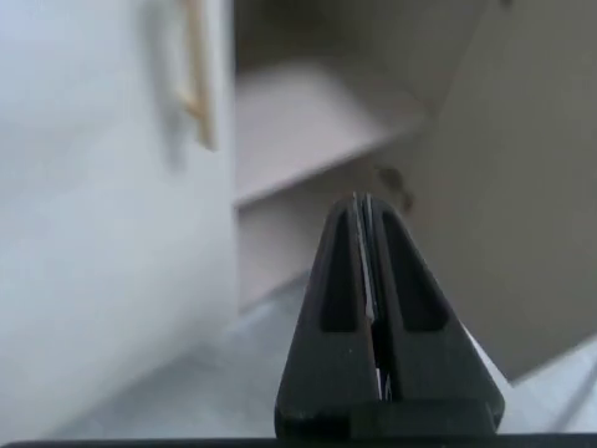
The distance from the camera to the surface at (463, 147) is 26 in.
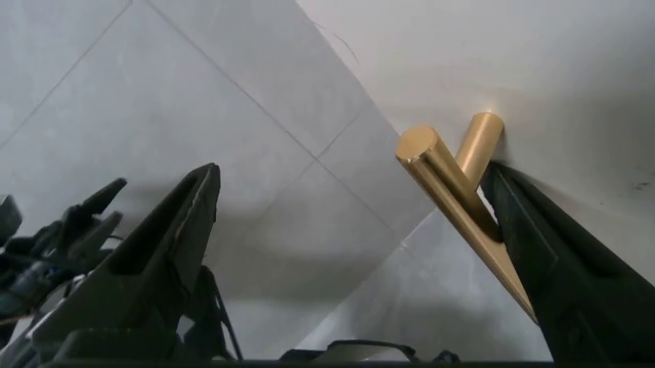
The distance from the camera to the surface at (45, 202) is 23 in.
